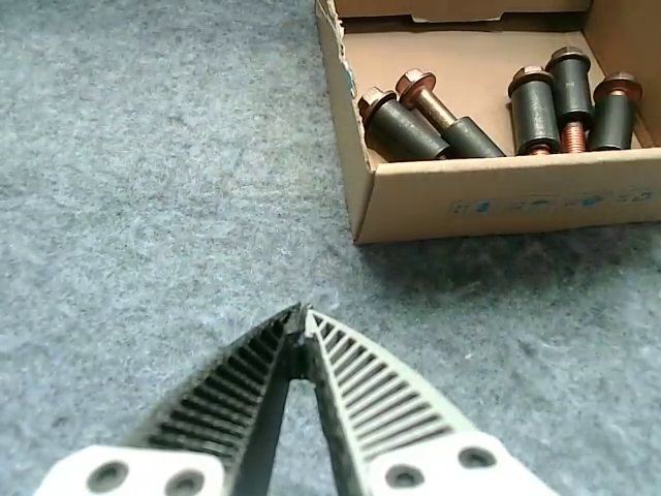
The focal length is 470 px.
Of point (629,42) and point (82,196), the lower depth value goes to point (82,196).
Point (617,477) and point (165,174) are 21.0 cm apart.
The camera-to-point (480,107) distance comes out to 23.2 cm.
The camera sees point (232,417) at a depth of 8.9 cm.
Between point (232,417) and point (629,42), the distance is 25.7 cm.
